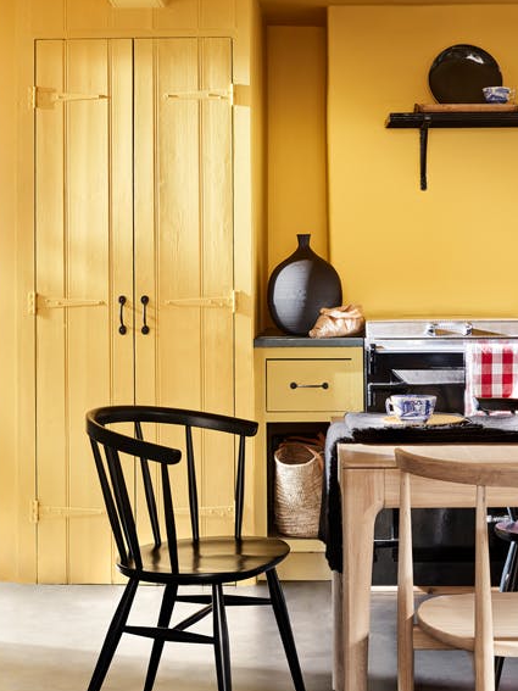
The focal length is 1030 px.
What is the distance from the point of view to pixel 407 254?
15.4 ft

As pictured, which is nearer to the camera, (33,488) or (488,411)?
(488,411)

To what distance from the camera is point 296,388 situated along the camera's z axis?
13.9 feet

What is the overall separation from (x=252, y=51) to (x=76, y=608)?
7.70 ft

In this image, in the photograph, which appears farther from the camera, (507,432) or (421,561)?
(421,561)

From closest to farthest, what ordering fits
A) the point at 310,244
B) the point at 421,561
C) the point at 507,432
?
1. the point at 507,432
2. the point at 421,561
3. the point at 310,244

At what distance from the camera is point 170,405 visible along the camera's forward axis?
425 centimetres

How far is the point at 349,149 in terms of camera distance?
4644mm

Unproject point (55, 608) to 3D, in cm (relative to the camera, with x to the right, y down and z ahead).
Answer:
(-77, 99, 392)

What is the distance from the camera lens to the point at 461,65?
14.9 ft

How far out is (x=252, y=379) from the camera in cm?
422

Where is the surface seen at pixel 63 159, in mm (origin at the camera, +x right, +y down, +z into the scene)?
(-799, -764, 4213)

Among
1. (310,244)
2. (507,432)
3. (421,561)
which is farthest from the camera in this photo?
(310,244)

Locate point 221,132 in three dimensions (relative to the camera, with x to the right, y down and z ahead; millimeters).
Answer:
(-154, -871, 4191)

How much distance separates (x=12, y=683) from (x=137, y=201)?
194cm

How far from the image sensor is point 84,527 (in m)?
4.26

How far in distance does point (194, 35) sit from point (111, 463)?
7.34ft

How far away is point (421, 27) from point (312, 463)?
2016mm

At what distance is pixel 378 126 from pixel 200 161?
93 cm

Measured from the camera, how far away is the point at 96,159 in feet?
13.8

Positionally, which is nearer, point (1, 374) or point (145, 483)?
point (145, 483)

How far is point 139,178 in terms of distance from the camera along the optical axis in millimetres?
4213

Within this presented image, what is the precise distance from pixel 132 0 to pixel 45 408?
1688mm
